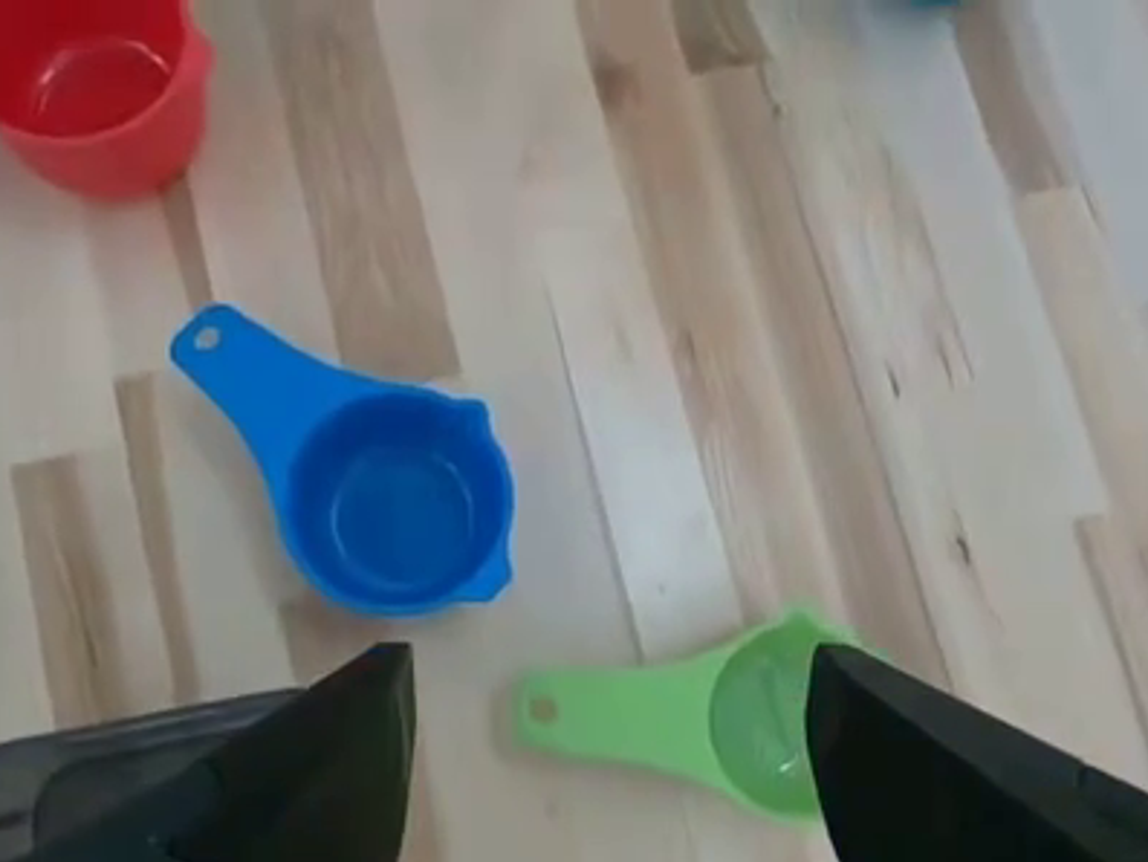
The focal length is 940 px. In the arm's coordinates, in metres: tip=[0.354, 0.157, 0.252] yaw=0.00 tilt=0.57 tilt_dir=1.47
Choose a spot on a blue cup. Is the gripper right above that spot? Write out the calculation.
Blue cup: at (380, 458)
Where the gripper would land: (523, 713)
Gap right in the picture: about -0.053 m
Gap up in the picture: about 0.090 m
Picture right, in the arm's axes = (cos(yaw), sin(yaw)) = (cos(0.00), sin(0.00)) = (1.000, 0.000)
Picture up, in the arm's axes = (-sin(yaw), cos(yaw)) = (0.000, 1.000)
Move = gap right * picture right + gap up * picture up = -0.053 * (1.000, 0.000) + 0.090 * (0.000, 1.000) = (-0.053, 0.090) m
Goal = tip + move = (0.354, 0.157) + (-0.053, 0.090) = (0.301, 0.247) m
Length of the move = sqrt((-0.053)^2 + 0.090^2) = 0.104 m
Lined up (within 0.02 m)? 0.104 >= 0.02, so no
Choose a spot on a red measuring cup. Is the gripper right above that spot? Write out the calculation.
Red measuring cup: at (76, 70)
Where the gripper would land: (523, 713)
Gap right in the picture: about -0.185 m
Gap up in the picture: about 0.259 m
Picture right, in the arm's axes = (cos(yaw), sin(yaw)) = (cos(0.00), sin(0.00)) = (1.000, 0.000)
Picture up, in the arm's axes = (-sin(yaw), cos(yaw)) = (0.000, 1.000)
Move = gap right * picture right + gap up * picture up = -0.185 * (1.000, 0.000) + 0.259 * (0.000, 1.000) = (-0.185, 0.259) m
Goal = tip + move = (0.354, 0.157) + (-0.185, 0.259) = (0.169, 0.416) m
Length of the move = sqrt((-0.185)^2 + 0.259^2) = 0.318 m
Lined up (within 0.02 m)? 0.318 >= 0.02, so no
